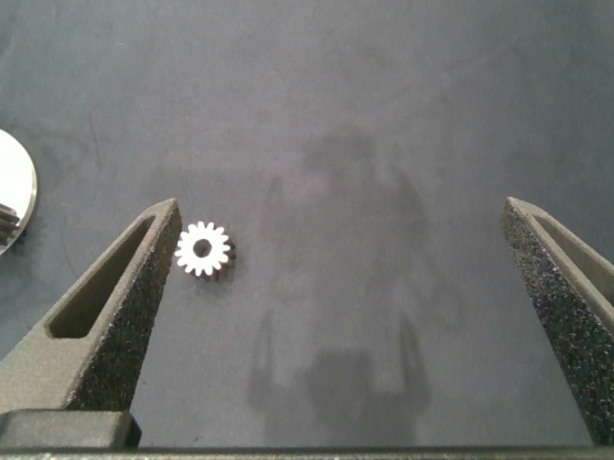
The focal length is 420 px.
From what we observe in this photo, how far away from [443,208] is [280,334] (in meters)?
0.167

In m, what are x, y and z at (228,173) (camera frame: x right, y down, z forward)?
(-0.068, -0.049, 0.358)

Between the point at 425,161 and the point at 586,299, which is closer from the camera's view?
the point at 586,299

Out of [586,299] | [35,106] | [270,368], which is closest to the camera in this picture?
[586,299]

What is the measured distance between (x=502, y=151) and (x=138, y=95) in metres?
0.329

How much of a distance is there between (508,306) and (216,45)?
1.131ft

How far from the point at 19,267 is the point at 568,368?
38.6cm

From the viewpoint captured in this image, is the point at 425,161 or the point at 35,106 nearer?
the point at 425,161

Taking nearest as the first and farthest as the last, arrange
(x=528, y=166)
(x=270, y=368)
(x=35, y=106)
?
(x=270, y=368)
(x=528, y=166)
(x=35, y=106)

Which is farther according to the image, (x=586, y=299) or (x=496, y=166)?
(x=496, y=166)

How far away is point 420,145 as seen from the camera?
36.1cm

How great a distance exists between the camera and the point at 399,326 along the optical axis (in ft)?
1.054

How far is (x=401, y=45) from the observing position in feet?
1.273

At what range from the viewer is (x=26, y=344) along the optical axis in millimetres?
74

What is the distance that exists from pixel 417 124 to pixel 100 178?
0.282 meters

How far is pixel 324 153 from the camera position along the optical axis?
0.361 metres

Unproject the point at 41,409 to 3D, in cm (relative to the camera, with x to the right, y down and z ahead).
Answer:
(-4.2, 2.8, 6.4)

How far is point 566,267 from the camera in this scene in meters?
0.096

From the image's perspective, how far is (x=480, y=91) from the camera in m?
0.373

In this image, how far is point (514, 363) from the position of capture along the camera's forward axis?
31.2 centimetres

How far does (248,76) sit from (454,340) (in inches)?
11.39

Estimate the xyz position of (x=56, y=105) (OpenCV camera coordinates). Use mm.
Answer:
(-232, -116, 380)

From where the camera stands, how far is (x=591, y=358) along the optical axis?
0.279 ft
